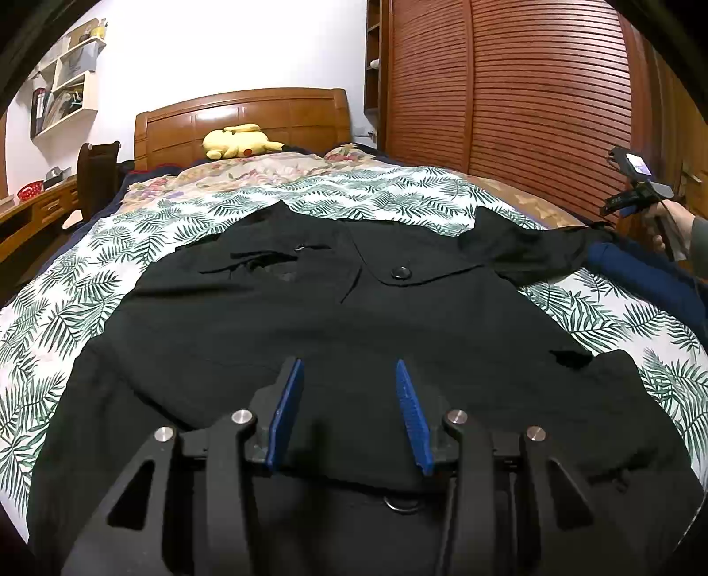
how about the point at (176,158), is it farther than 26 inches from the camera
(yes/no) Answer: yes
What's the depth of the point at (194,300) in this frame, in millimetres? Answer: 241 millimetres
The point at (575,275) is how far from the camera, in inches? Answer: 12.8 inches
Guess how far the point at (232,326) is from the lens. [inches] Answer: 8.7 inches
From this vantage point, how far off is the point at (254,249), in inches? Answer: 13.2 inches
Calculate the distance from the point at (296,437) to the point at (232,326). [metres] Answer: 0.123 metres
